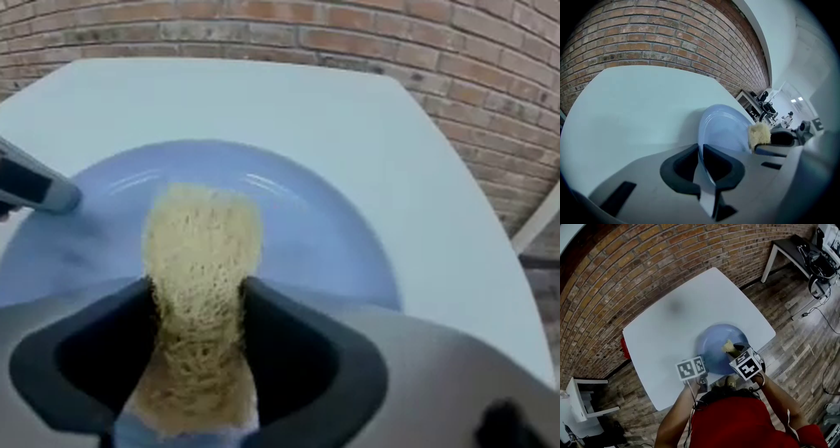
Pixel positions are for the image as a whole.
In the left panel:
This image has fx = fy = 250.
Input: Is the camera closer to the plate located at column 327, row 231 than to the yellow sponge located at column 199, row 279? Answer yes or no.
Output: No.
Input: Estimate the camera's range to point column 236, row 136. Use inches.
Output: 11.6
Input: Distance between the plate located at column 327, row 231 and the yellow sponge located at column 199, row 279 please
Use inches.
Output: 4.8
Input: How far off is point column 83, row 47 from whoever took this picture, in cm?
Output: 48.1
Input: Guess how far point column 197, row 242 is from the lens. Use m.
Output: 0.100
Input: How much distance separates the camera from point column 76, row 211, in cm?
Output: 15.9
